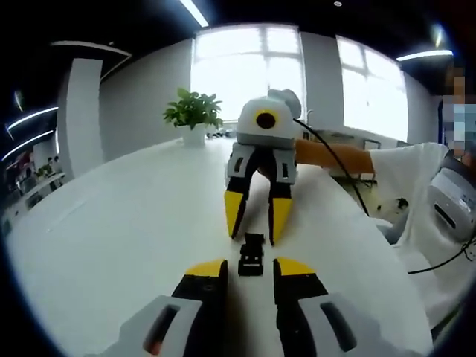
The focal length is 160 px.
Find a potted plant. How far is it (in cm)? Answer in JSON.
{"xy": [193, 111], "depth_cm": 77.9}
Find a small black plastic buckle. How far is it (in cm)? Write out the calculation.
Location: (251, 254)
Opposite edges: (240, 254), (263, 254)
Apparent size = 263 - 240 = 23 px
Real size ≈ 2.1 cm
Depth = focal length · real size / apparent size = 160 · 2.1 / 23 = 14.6 cm
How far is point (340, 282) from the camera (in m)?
0.100
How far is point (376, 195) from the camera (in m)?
1.699
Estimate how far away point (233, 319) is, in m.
0.083
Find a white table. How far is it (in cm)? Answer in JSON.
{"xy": [119, 224], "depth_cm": 17.9}
